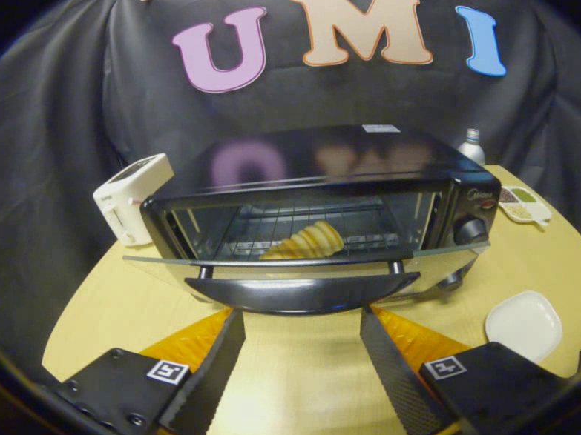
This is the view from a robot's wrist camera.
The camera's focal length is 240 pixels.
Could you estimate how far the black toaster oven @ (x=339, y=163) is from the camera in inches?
About 8.4 inches from the camera.
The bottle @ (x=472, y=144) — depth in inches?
Estimated at 13.7 inches.
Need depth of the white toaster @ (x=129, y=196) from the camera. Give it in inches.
Roughly 15.7 inches.
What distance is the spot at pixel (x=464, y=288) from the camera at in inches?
Roughly 10.5 inches.
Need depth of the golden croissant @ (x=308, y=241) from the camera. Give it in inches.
10.3 inches, roughly.
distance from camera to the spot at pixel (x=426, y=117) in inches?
Its depth is about 21.8 inches.
